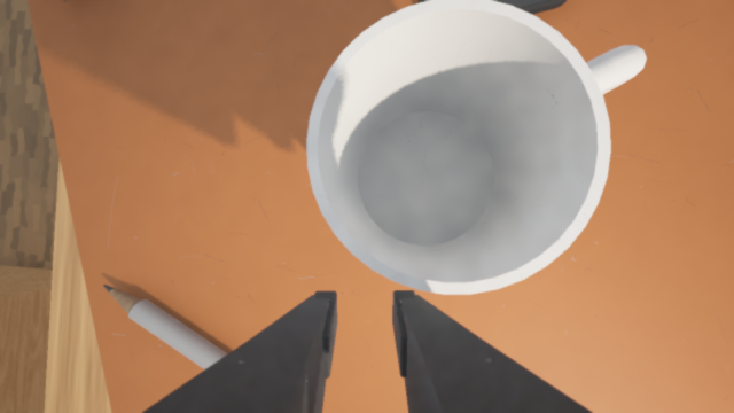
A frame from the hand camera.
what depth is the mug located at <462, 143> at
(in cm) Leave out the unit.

16.8

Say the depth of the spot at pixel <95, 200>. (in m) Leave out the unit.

0.193

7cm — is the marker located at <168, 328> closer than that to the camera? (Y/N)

N

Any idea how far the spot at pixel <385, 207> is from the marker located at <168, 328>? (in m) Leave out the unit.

0.138

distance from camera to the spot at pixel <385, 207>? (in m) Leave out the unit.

0.172

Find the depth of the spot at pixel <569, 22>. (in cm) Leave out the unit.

16.8

